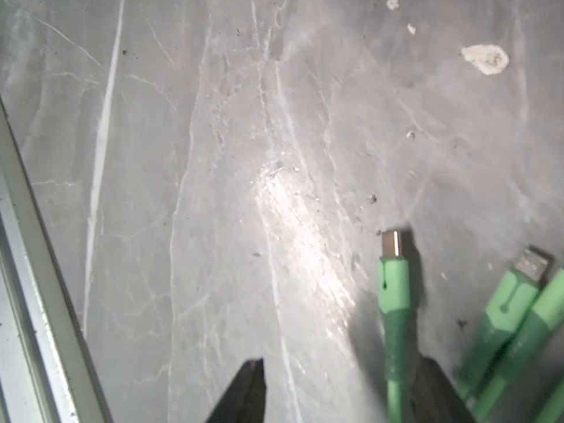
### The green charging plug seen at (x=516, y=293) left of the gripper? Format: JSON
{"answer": false}

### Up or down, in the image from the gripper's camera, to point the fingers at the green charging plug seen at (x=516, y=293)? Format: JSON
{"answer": "up"}

